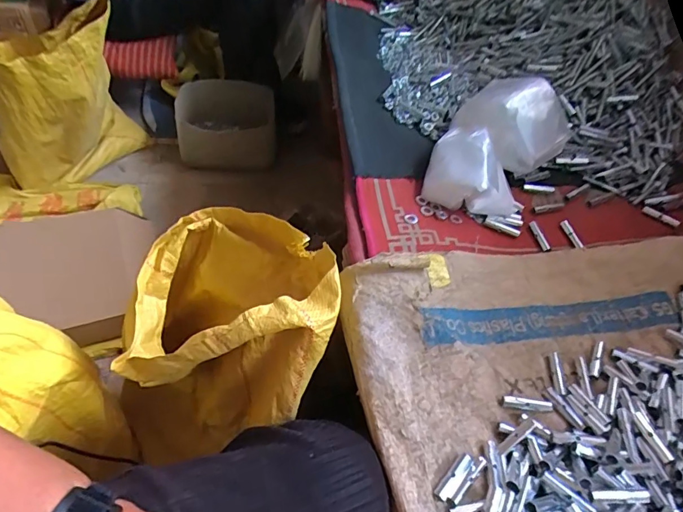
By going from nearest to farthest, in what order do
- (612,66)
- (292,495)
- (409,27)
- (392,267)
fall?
(292,495) → (392,267) → (612,66) → (409,27)

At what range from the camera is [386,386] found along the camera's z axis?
0.393 m

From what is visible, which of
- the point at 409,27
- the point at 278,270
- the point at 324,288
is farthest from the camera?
the point at 409,27

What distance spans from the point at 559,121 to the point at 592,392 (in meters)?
0.338

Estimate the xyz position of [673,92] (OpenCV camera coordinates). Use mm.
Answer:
(487, -241, 646)

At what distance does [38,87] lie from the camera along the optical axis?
0.875 meters

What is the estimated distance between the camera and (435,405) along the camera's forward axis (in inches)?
15.40

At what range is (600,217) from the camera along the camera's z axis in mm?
559

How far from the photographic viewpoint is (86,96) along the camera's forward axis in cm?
93.8

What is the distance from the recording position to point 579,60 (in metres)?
0.657

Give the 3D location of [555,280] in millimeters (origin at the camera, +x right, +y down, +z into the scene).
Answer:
(240, 28, 494)

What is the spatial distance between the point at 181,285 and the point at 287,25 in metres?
0.765

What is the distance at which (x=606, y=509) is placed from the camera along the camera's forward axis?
1.088ft

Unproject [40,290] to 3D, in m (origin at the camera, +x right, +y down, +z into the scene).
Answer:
(-0.648, 0.074, 0.949)

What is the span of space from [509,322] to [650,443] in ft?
0.491

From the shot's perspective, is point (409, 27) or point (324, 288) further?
point (409, 27)

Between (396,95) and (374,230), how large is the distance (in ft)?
0.927

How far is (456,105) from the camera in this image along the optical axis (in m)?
0.661

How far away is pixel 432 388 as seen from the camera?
40.2 centimetres

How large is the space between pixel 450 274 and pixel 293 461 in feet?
0.801

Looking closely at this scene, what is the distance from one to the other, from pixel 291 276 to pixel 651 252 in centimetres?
41.3

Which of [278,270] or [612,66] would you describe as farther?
[612,66]

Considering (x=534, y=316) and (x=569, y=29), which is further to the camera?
(x=569, y=29)
